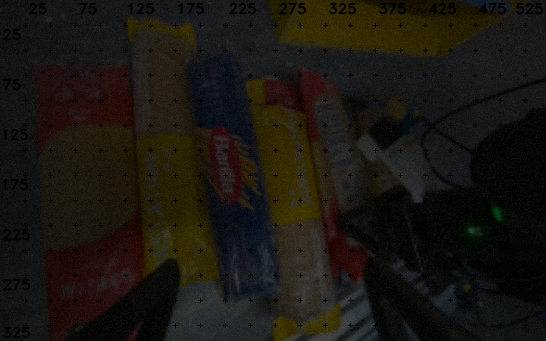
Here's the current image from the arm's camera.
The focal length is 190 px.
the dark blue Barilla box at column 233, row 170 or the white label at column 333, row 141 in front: The dark blue Barilla box
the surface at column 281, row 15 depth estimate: 0.325m
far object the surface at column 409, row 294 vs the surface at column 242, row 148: The surface at column 242, row 148
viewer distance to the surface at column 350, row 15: 0.423m
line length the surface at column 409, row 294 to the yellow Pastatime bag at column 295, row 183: 0.177m
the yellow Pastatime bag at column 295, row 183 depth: 0.243m
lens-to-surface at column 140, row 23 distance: 0.243m
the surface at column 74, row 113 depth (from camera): 0.196m
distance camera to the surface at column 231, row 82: 0.233m
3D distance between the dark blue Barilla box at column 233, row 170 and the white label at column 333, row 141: 0.138m
